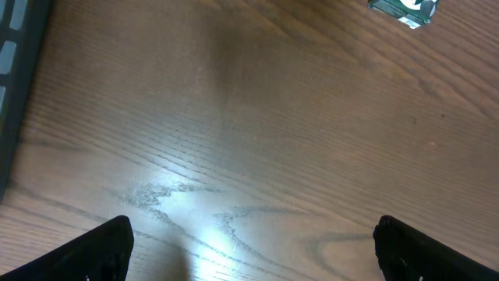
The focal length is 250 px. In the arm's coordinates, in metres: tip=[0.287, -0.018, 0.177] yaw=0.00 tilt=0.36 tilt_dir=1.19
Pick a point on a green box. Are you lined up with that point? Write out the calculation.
Green box: pixel (413, 12)
Spot straight below the gripper: (225, 151)
Offset right in the image ~ 0.190 m
Offset up in the image ~ 0.148 m
Image right, in the arm's axes = (cos(yaw), sin(yaw)) = (cos(0.00), sin(0.00)) = (1.000, 0.000)
Image up, in the arm's axes = (-sin(yaw), cos(yaw)) = (0.000, 1.000)
Move = offset right * image right + offset up * image up = 0.190 * (1.000, 0.000) + 0.148 * (0.000, 1.000) = (0.190, 0.148) m
Target = tip + move = (0.287, -0.018) + (0.190, 0.148) = (0.477, 0.130) m
Length of the move = sqrt(0.190**2 + 0.148**2) = 0.241 m
Lined up (within 0.02 m)? 0.241 >= 0.02, so no
